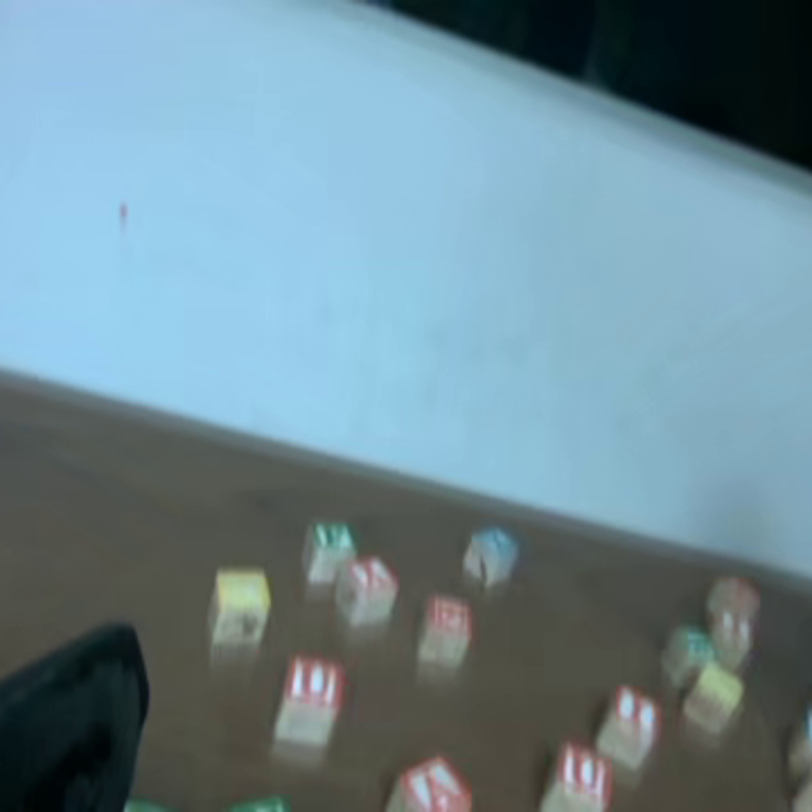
Width-wise, the block near x=314, y=691 comes in at 3 centimeters.
The yellow-faced cube near x=242, y=594 is roughly 3 centimeters across.
From the lens, the yellow-faced cube near x=242, y=594 is about 45 centimeters away.
